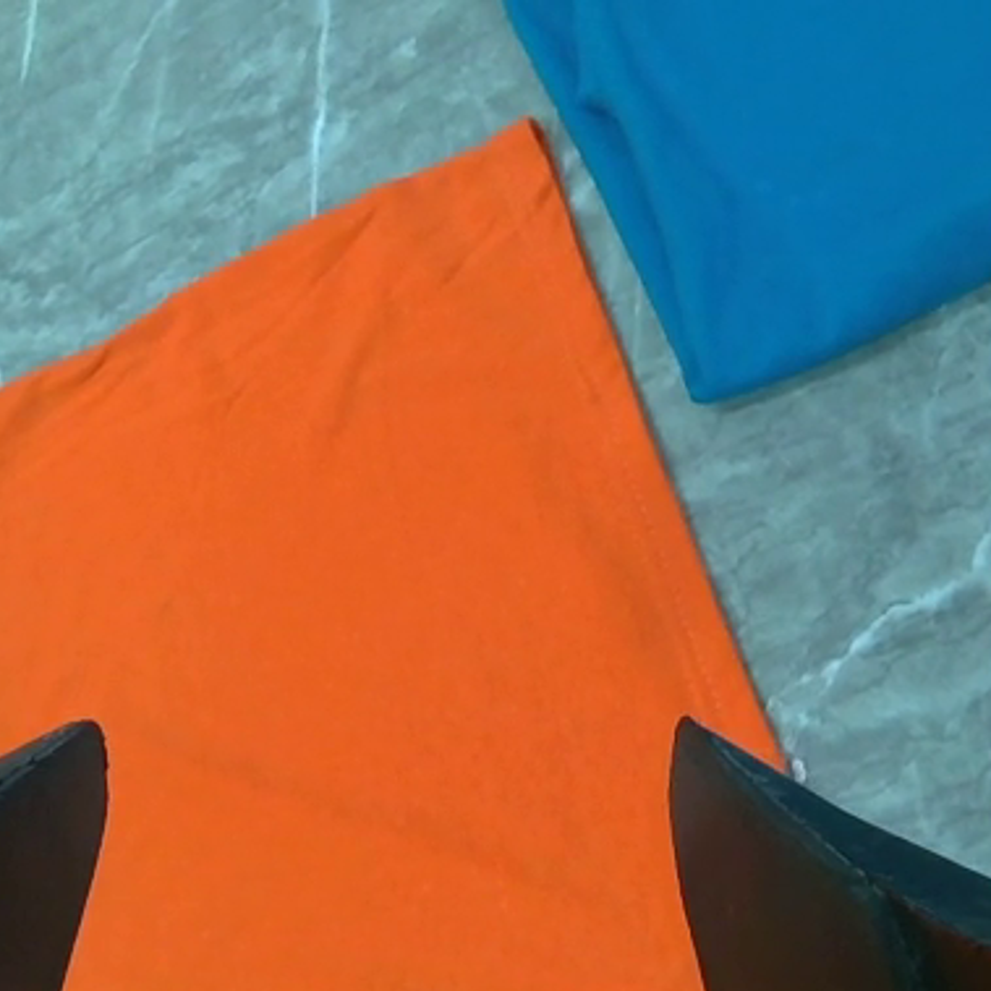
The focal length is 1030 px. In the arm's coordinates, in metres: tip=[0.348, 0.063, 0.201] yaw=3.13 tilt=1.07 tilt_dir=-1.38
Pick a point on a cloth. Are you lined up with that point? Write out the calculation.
Cloth: at (819, 171)
Where the gripper would land, going straight down: (625, 771)
Offset right in the image: about 0.069 m
Offset up in the image: about 0.177 m
Image right, in the arm's axes = (cos(yaw), sin(yaw)) = (cos(3.13), sin(3.13)) = (-1.000, 0.012)
Image up, in the arm's axes = (-sin(yaw), cos(yaw)) = (-0.012, -1.000)
Move = offset right * image right + offset up * image up = 0.069 * (-1.000, 0.012) + 0.177 * (-0.012, -1.000) = (-0.071, -0.176) m
Target = tip + move = (0.348, 0.063) + (-0.071, -0.176) = (0.277, -0.113) m
Distance to move = sqrt((-0.071)^2 + (-0.176)^2) = 0.190 m
Lined up (within 0.02 m)? 0.190 >= 0.02, so no
